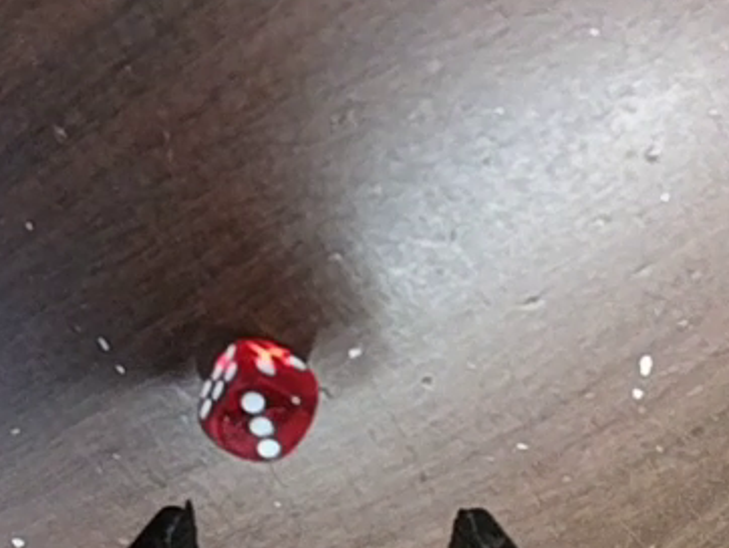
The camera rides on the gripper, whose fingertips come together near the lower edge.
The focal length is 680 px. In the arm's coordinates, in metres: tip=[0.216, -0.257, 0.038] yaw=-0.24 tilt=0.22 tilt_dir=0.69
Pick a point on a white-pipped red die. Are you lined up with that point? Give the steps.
White-pipped red die: pixel (258, 399)
Where the gripper would land: (299, 426)
Gap right in the picture ≈ -0.008 m
Gap up in the picture ≈ 0.016 m
Picture right, in the arm's axes = (cos(yaw), sin(yaw)) = (cos(-0.24), sin(-0.24)) = (0.971, -0.238)
Picture up, in the arm's axes = (-sin(yaw), cos(yaw)) = (0.238, 0.971)
Move = gap right × picture right + gap up × picture up = -0.008 × (0.971, -0.238) + 0.016 × (0.238, 0.971) = (-0.004, 0.017) m
Target = tip + move = (0.216, -0.257) + (-0.004, 0.017) = (0.212, -0.240) m
Length of the move = √((-0.004)² + 0.017²) = 0.017 m
Lined up (within 0.02 m)? 0.017 < 0.02, so yes
